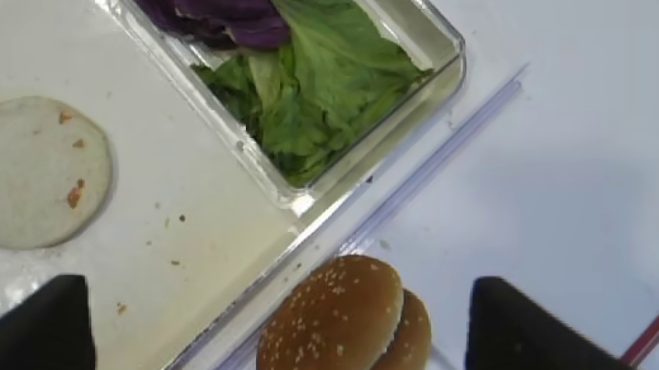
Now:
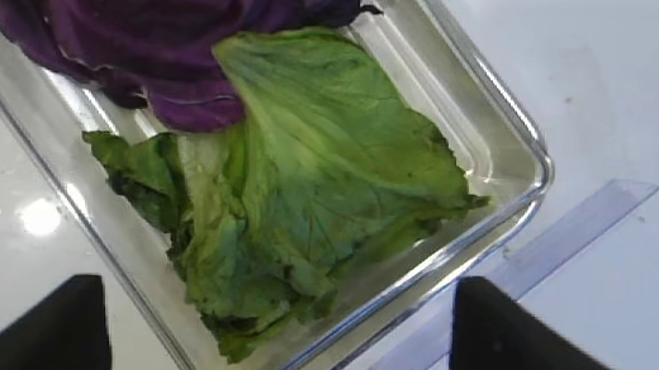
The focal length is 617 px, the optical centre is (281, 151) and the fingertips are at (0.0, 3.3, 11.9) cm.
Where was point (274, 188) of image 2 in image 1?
[311, 71]
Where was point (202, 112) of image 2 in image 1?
[264, 36]
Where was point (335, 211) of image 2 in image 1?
[346, 87]
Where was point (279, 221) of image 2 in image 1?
[316, 90]
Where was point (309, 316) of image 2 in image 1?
[339, 145]
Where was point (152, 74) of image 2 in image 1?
[233, 18]
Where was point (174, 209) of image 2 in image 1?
[247, 104]
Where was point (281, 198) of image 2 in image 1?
[315, 78]
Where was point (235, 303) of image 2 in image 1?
[293, 144]
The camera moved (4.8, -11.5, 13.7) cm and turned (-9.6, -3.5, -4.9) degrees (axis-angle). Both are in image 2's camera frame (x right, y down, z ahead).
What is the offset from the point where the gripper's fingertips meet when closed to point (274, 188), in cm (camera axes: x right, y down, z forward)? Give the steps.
Match in image 1: (311, 71)
Lens distortion: small
Corrected for the turn = (311, 71) rotated by (9.6, 3.5, 4.9) degrees = (362, -33)
Parallax in y = -33 - 188 = -221 px
Pixels from centre = -33 - 151 = -184 px
Depth = (focal length * move down - pixels from centre * move ahead) / parallax = (617 * (-11.5) - (-184) * 13.7) / (-221) = (-7095.5 - (-2520.8)) / (-221) = -4574.7 / (-221) = 20.7 cm
Right of the camera = (x - centre x) * depth / focal length = (274 - 281) * 20.7 / 617 = -0.2 cm
Down from the camera = (y - centre y) * depth / focal length = (188 - 151) * 20.7 / 617 = 1.2 cm
From the fingertips = (right, down, depth) - fingertips = (-0.2, 1.2, 20.7) - (0.0, 3.3, 11.9) = (-0.2, -2.1, 8.8) cm
Is that point where the fingertips would close? no
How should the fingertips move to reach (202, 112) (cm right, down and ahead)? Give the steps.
Match in image 1: (264, 36)
Lens distortion: small
Corrected for the turn = (264, 36) rotated by (9.6, 3.5, 4.9) degrees = (317, -75)
Parallax in y = -75 - 112 = -187 px
Pixels from centre = -75 - 151 = -226 px
Depth = (focal length * move down - pixels from centre * move ahead) / parallax = (617 * (-11.5) - (-226) * 13.7) / (-187) = (-7095.5 - (-3096.2)) / (-187) = -3999.3 / (-187) = 21.4 cm
Right of the camera = (x - centre x) * depth / focal length = (202 - 281) * 21.4 / 617 = -2.7 cm
Down from the camera = (y - centre y) * depth / focal length = (112 - 151) * 21.4 / 617 = -1.4 cm
From the fingertips = (right, down, depth) - fingertips = (-2.7, -1.4, 21.4) - (0.0, 3.3, 11.9) = (-2.7, -4.7, 9.5) cm
Is that point where the fingertips would close? no
